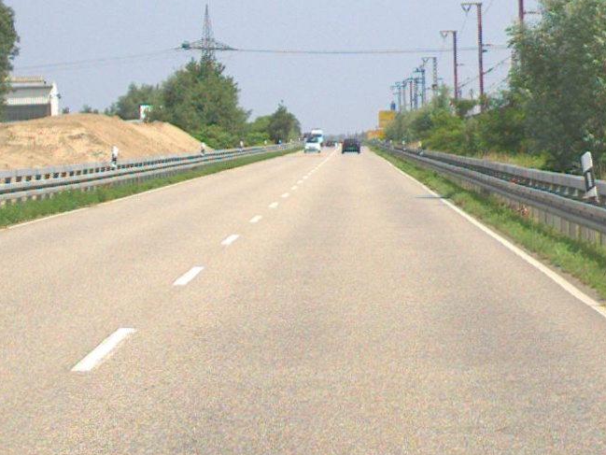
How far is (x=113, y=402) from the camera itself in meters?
18.2

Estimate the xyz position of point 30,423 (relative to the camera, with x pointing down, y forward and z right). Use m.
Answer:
(1.02, 16.84, -1.43)

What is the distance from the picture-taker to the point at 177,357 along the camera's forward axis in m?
21.9

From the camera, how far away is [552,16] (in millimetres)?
77437

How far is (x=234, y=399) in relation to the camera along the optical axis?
18.4 metres

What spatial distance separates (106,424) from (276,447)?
4.82 feet

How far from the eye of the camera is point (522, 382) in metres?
19.7

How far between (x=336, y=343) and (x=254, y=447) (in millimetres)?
7593

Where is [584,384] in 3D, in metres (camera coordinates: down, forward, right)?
(0.95, 19.52, 1.72)

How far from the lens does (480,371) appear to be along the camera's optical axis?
67.9 ft

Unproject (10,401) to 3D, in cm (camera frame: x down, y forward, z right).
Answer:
(98, 1828, -166)

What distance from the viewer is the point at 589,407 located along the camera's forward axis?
17916mm

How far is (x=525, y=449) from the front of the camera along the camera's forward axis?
1564 centimetres

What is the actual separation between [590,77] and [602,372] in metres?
56.3

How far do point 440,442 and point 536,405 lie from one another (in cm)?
241

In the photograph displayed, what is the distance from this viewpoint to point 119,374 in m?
20.0
